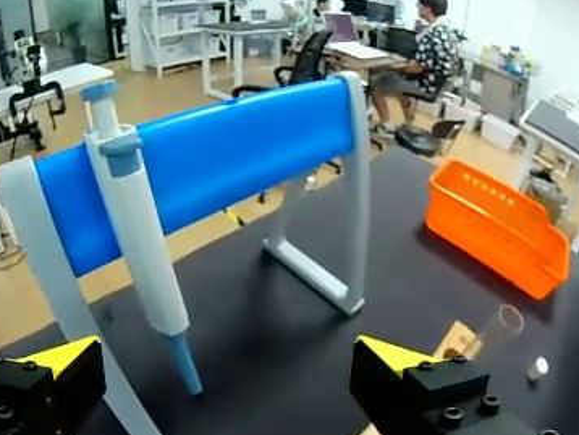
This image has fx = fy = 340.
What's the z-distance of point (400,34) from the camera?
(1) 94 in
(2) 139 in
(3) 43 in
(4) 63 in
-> 2
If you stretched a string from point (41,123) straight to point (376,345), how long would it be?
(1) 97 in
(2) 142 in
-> 2
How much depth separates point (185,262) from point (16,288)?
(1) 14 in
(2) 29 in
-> 2
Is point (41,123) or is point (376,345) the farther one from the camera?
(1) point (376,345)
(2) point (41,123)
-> 2
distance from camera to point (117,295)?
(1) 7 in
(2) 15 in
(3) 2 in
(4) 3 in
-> 2
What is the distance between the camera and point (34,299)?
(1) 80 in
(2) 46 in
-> 2
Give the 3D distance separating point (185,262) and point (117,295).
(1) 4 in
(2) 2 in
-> 1
